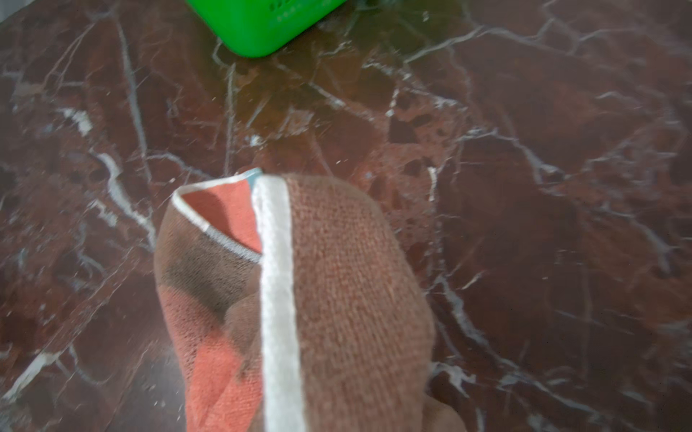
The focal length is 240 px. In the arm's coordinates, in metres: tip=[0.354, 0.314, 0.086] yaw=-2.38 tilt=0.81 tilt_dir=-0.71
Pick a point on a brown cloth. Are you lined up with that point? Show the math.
Brown cloth: at (328, 365)
Going straight down, the gripper lands at: (345, 336)
Error right in the image: about 0.002 m
Error up in the image: about 0.004 m
Image right, in the arm's axes = (cos(yaw), sin(yaw)) = (cos(-2.38), sin(-2.38)) = (-0.724, -0.690)
Image up, in the arm's axes = (-sin(yaw), cos(yaw)) = (0.690, -0.724)
Move = error right * image right + error up * image up = 0.002 * (-0.724, -0.690) + 0.004 * (0.690, -0.724) = (0.001, -0.004) m
Goal = tip + move = (0.354, 0.314) + (0.001, -0.004) = (0.355, 0.310) m
Distance to move = sqrt(0.001^2 + (-0.004)^2) = 0.004 m
Lined up (within 0.02 m)? 0.004 < 0.02, so yes
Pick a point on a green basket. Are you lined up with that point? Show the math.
Green basket: at (253, 26)
Going straight down, the gripper lands at: (345, 336)
Error right in the image: about -0.070 m
Error up in the image: about 0.226 m
Image right, in the arm's axes = (cos(yaw), sin(yaw)) = (cos(-2.38), sin(-2.38)) = (-0.724, -0.690)
Image up, in the arm's axes = (-sin(yaw), cos(yaw)) = (0.690, -0.724)
Move = error right * image right + error up * image up = -0.070 * (-0.724, -0.690) + 0.226 * (0.690, -0.724) = (0.207, -0.115) m
Goal = tip + move = (0.354, 0.314) + (0.207, -0.115) = (0.561, 0.199) m
Distance to move = sqrt(0.207^2 + (-0.115)^2) = 0.237 m
Lined up (within 0.02 m)? 0.237 >= 0.02, so no
